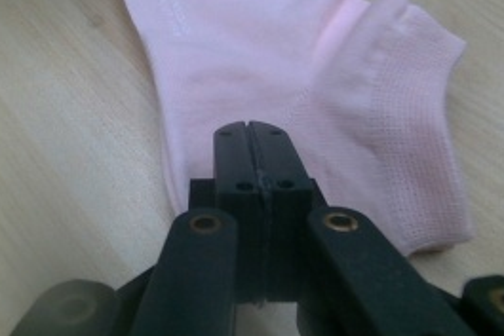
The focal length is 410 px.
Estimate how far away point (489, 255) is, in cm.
10.6
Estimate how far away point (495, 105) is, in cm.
13.2
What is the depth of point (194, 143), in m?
0.107
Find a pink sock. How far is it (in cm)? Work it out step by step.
Position in the image: (274, 52)
Edges: (157, 84), (450, 71)
Size in pixels = sqrt((450 - 157)^2 + (84 - 71)^2) = 293 px
True size: about 8.7 cm
Depth = focal length * true size / size in pixels = 410 * 8.7 / 293 = 12.2 cm
